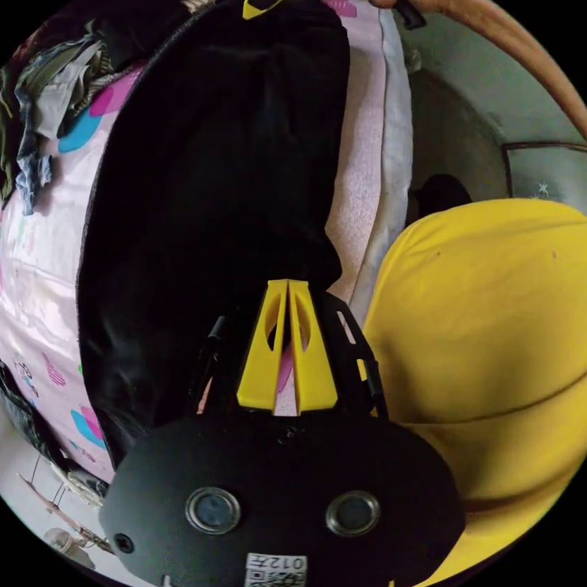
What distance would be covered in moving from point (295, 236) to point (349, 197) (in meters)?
0.073

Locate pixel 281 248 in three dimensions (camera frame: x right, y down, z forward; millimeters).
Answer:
(-12, -43, 189)

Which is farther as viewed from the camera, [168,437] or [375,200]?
[375,200]

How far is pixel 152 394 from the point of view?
0.626 ft

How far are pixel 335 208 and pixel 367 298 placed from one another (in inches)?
4.32

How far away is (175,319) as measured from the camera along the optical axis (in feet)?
0.610

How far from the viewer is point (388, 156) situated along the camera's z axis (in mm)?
194

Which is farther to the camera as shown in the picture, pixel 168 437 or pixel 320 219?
pixel 320 219

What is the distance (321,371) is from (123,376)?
257 mm

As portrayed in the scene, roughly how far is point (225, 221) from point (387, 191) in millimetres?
187

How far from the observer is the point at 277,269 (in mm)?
193

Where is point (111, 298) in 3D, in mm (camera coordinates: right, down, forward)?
(-202, 7, 163)

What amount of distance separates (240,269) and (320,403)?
15.3cm

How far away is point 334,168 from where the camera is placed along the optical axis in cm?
17.7

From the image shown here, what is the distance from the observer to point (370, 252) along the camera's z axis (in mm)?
214

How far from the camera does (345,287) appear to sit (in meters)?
0.216

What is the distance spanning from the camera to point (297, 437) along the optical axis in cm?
4.8

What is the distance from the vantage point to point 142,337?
0.179m

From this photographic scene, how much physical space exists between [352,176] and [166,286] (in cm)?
22.6

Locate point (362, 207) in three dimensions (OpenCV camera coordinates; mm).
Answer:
(75, -90, 193)

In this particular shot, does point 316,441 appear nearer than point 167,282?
Yes
